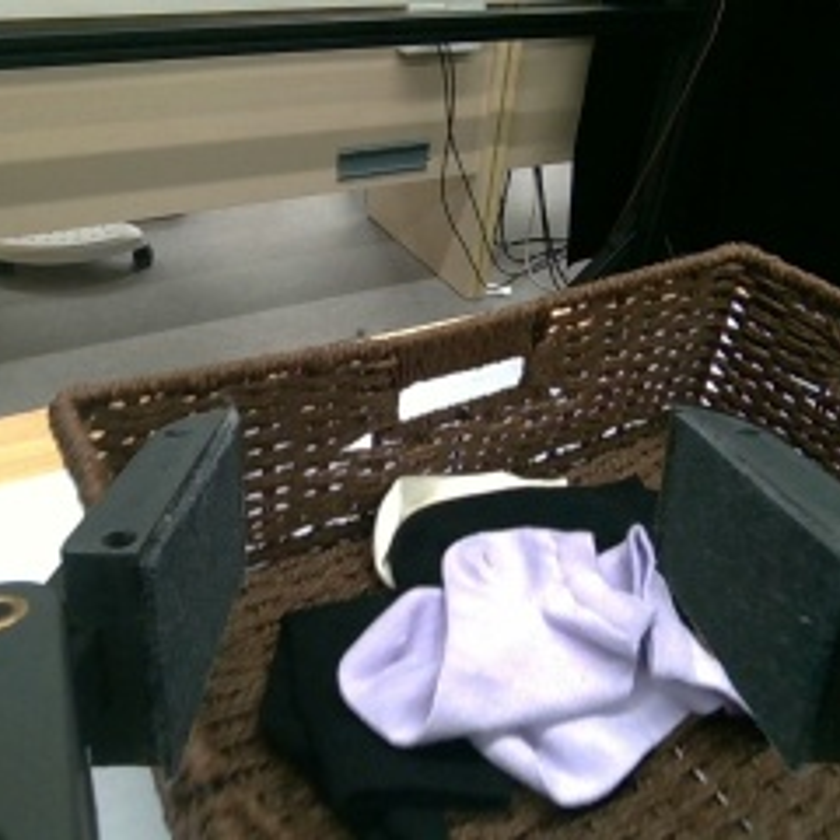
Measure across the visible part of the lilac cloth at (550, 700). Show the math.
Real span: about 11.7 cm
Opposite edges: (452, 551), (610, 790)
Apparent span = sqrt((610 - 452)^2 + (790 - 551)^2) = 287 px
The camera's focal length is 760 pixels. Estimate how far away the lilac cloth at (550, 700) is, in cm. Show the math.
Depth = focal length * real span / apparent span = 760 * 11.7 / 287 = 31.0 cm
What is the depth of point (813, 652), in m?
0.07
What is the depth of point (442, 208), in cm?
187.0
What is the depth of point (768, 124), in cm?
149.0
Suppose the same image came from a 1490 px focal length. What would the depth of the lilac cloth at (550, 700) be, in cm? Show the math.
Depth = focal length * real span / apparent span = 1490 * 11.7 / 287 = 60.7 cm
